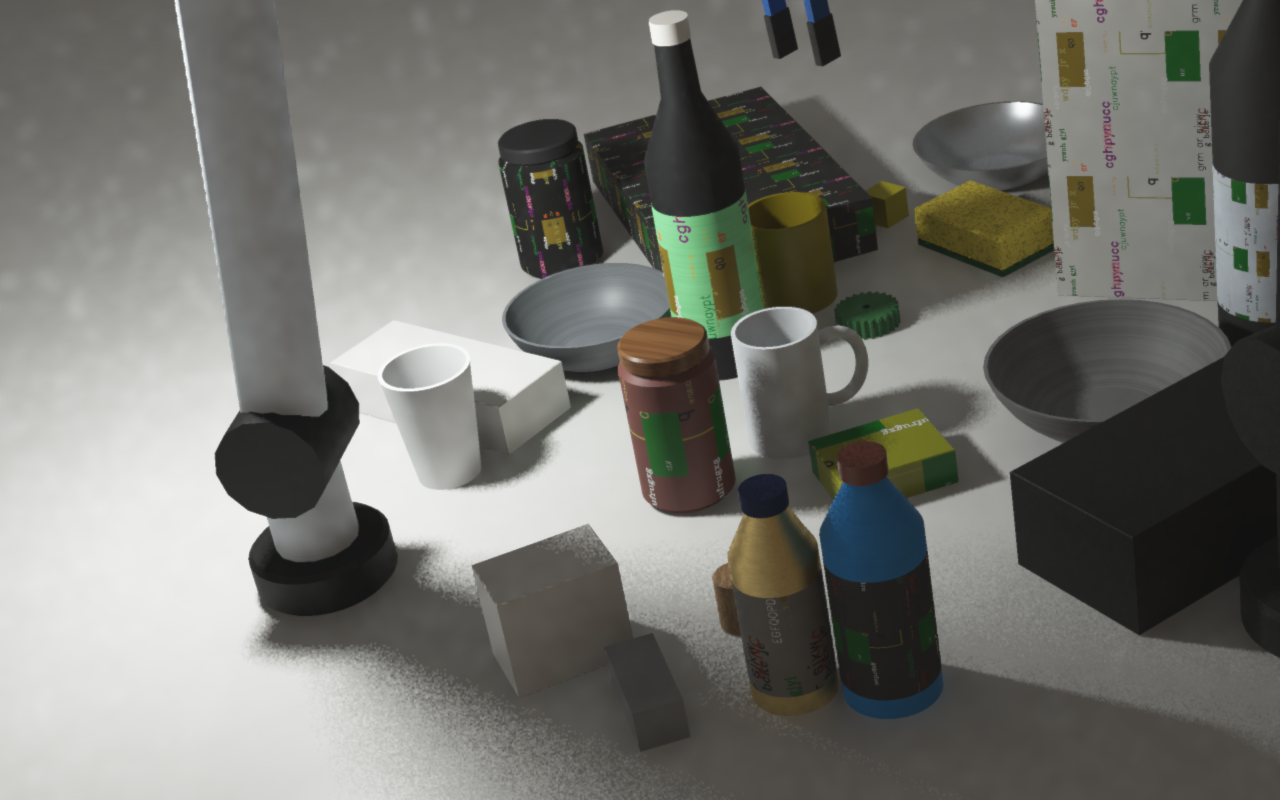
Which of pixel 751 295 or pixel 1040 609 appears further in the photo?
pixel 751 295

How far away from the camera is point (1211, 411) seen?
1.446 meters

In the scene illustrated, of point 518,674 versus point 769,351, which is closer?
point 518,674

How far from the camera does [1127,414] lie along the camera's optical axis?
4.792 ft

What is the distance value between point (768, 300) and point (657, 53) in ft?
0.903

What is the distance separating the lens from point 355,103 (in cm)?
244.3

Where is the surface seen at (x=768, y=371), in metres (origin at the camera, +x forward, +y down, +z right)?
(1.593, -0.021, 0.096)

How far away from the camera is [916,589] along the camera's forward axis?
1.304 m

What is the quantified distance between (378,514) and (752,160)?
586 mm

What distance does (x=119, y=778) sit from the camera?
1.424 meters

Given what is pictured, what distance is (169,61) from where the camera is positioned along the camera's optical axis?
8.795 feet

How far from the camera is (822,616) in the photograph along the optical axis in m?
1.341

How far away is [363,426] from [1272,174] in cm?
75.2

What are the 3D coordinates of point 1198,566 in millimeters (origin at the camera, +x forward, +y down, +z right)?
(1382, 108, 362)

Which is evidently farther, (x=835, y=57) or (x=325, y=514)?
(x=325, y=514)

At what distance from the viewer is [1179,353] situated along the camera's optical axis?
1.619 m

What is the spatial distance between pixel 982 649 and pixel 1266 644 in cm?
17.8
